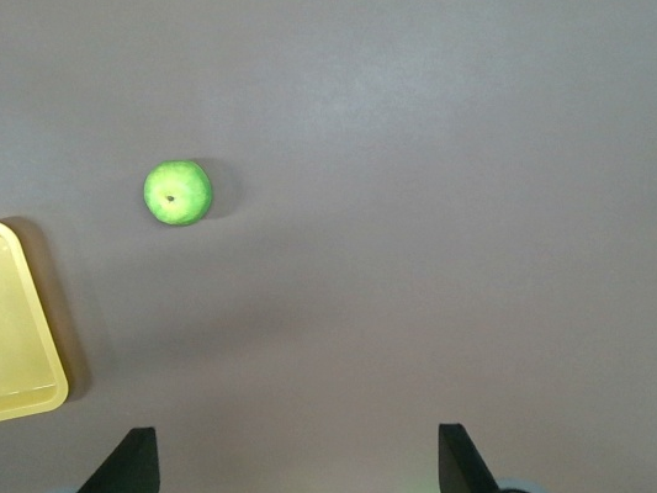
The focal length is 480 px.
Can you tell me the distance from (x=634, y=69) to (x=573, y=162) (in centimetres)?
13.5

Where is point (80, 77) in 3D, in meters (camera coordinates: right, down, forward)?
(-0.304, -0.208, 0.588)

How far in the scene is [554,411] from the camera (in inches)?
27.67

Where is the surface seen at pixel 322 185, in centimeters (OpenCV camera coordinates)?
(-0.8, -7.9, 62.6)

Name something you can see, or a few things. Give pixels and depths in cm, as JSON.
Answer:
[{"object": "apple", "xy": [178, 192], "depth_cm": 55.1}]

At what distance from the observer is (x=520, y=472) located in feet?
2.366

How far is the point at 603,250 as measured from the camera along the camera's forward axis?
0.658 metres

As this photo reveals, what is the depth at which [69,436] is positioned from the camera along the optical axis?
67.8 centimetres

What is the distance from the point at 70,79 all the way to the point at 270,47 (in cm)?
24.8

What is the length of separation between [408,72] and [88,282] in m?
0.501

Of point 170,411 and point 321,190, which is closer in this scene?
point 321,190

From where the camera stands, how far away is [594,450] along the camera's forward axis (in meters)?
0.719

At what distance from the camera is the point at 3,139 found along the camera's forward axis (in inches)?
23.54

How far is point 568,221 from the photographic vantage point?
2.128 feet

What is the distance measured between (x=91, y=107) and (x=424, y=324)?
51.9 cm

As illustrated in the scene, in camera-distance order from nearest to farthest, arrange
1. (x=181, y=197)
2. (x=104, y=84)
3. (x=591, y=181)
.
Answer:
1. (x=181, y=197)
2. (x=104, y=84)
3. (x=591, y=181)

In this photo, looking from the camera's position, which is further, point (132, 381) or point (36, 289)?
point (132, 381)

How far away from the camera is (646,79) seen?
2.023 feet
